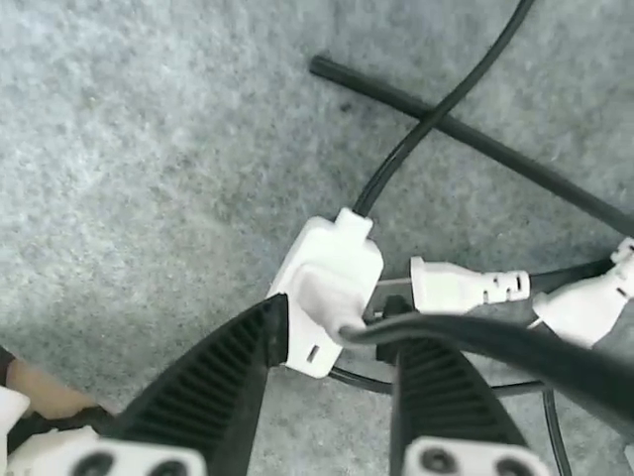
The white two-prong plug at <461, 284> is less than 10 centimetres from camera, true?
no
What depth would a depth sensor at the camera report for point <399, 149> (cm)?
14.7
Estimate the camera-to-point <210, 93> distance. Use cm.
14.1
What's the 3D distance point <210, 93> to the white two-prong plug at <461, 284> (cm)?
10.3
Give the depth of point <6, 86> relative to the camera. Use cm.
14.0
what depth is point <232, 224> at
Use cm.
15.6
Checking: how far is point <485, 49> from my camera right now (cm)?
13.6
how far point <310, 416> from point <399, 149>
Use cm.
11.4
